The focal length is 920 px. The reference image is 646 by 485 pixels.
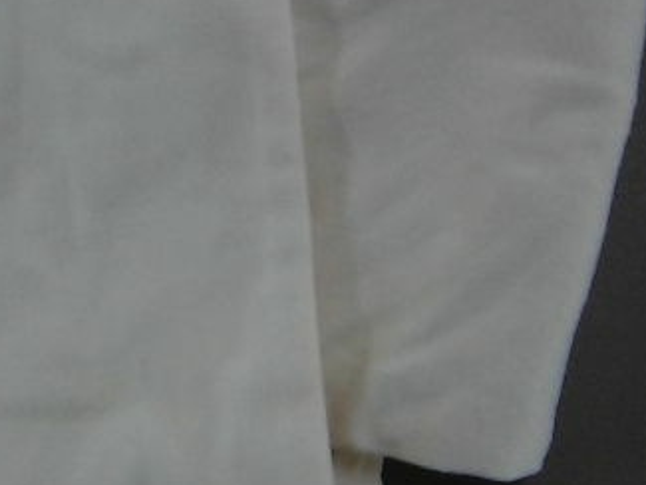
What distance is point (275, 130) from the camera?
0.166 metres

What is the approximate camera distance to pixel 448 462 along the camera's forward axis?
0.169 metres

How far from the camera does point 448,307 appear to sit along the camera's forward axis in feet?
0.547

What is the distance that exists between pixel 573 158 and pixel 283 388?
2.56 inches

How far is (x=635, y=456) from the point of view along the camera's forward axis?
169 mm

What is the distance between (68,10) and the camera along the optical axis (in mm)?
164

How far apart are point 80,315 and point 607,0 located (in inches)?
4.31

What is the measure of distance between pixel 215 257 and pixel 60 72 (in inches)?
1.76

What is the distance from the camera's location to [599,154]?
6.38 inches

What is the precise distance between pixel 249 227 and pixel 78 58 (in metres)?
0.044

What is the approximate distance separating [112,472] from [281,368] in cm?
3.8

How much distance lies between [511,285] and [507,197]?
0.015m

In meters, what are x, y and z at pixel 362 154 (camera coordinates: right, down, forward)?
(0.007, -0.016, 0.166)

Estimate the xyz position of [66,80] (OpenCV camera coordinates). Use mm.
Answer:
(-47, -30, 165)

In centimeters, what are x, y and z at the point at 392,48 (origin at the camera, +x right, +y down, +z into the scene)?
(1.2, -3.5, 16.4)

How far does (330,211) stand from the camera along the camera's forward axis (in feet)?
0.550

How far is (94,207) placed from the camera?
0.552ft

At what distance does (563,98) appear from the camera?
162mm
